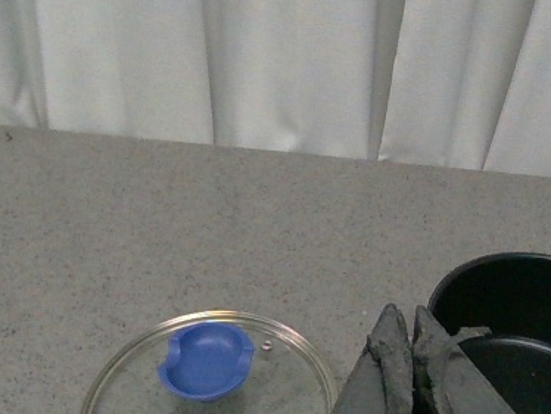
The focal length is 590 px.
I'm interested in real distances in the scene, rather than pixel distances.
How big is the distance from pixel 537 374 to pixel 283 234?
0.261 meters

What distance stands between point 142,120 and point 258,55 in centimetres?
16.4

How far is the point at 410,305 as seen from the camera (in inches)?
19.25

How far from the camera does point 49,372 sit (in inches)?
17.22

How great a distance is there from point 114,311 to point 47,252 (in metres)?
0.107

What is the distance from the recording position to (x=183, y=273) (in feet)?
1.723

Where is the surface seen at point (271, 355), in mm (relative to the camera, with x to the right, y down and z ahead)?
(-2, 112, 442)

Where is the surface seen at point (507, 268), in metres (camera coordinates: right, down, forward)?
(0.166, 0.044, 0.404)

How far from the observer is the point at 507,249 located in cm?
55.3

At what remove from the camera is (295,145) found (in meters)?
0.702

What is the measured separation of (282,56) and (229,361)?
0.377m

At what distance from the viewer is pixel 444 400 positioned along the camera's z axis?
2.87 inches

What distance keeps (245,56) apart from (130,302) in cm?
30.6

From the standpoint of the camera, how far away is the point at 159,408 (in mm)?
407

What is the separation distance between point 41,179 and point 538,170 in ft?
1.818

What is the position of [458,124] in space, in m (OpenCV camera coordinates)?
(0.209, -0.094, 0.655)

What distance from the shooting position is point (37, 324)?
1.563 feet

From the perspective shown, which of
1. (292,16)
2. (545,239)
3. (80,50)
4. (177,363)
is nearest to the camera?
(177,363)

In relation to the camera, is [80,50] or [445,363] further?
[80,50]

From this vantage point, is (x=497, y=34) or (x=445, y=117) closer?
(x=497, y=34)

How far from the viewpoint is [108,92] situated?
70.3 cm

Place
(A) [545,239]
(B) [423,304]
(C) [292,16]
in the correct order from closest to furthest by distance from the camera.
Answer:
(B) [423,304], (A) [545,239], (C) [292,16]

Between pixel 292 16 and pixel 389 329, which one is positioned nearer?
pixel 389 329
